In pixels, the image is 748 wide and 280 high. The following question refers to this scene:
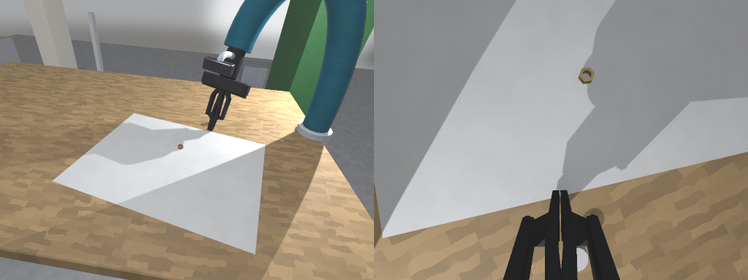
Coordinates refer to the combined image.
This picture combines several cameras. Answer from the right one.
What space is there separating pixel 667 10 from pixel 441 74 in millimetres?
230

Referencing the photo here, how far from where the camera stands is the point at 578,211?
172 millimetres

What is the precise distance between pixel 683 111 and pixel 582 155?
11.0 cm

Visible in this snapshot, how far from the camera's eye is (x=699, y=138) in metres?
0.186

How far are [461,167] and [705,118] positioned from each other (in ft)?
0.770

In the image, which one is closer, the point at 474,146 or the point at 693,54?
the point at 474,146

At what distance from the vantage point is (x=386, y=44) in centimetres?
17.2

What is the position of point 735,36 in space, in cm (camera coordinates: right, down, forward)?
(18.1, -10.8, 19.8)

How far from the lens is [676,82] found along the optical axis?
0.189m

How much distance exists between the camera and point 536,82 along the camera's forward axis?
17.9cm

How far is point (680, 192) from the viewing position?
7.11 inches

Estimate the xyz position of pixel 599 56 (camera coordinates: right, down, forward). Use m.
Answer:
(0.037, -0.081, 0.185)

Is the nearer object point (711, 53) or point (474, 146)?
point (474, 146)

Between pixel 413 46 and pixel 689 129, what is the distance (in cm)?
27.0

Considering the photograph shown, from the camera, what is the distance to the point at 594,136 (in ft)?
0.586

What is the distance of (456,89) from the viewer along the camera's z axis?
17.3 cm
